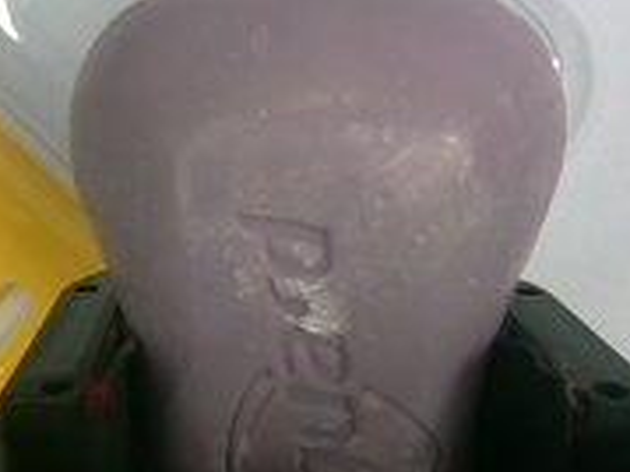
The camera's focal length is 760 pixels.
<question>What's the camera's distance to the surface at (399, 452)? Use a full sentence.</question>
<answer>From the viewpoint of this photo, the surface at (399, 452) is 0.074 m away.</answer>
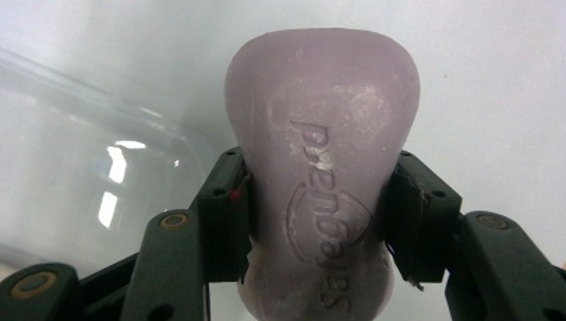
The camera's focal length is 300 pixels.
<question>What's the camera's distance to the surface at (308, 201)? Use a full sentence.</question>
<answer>From the viewpoint of this photo, the surface at (308, 201) is 0.075 m away.</answer>
